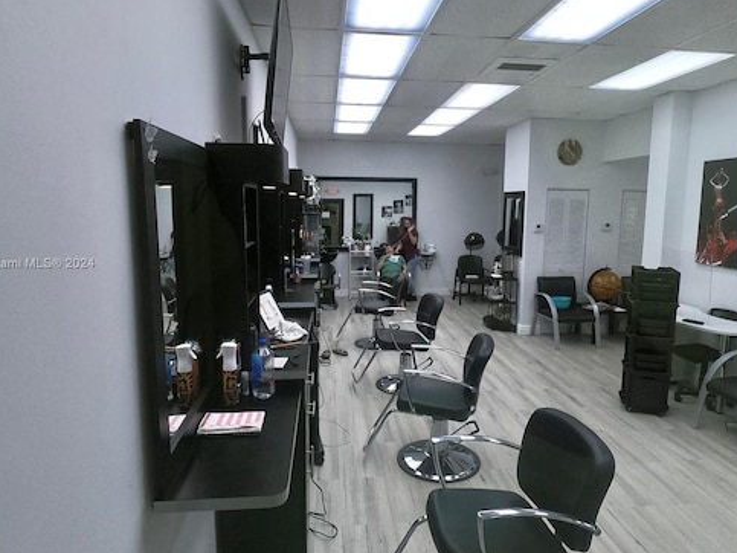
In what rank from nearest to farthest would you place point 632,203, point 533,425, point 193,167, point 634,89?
point 193,167 < point 533,425 < point 634,89 < point 632,203

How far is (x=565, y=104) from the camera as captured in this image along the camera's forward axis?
16.6 ft

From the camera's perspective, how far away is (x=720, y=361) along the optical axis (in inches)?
137

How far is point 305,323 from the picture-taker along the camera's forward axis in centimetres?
306

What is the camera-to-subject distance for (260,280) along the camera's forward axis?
258cm

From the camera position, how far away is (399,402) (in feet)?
9.38

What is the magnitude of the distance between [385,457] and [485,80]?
3359 millimetres

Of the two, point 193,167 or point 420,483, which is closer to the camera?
point 193,167

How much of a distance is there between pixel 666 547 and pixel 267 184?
9.06 feet

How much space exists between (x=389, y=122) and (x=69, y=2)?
576cm

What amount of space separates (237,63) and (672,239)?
4.61m

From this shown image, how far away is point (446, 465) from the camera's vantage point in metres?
3.03

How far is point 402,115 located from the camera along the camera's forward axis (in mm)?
5701

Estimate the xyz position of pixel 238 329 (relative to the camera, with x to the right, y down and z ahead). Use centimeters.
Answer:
(-58, 23, 203)

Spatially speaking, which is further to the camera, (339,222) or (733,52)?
(339,222)

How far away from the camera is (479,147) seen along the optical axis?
28.1ft

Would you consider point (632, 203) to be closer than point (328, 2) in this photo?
No

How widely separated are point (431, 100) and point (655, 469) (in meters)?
3.97

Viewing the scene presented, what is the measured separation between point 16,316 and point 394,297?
14.9 feet

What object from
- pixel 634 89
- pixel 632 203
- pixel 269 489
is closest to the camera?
pixel 269 489

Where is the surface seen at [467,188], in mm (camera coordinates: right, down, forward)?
(1980, -1744, 8662)

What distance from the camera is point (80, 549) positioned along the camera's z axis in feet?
2.89

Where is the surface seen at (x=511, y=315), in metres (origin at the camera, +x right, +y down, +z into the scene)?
(2.19, 0.58, 6.66)
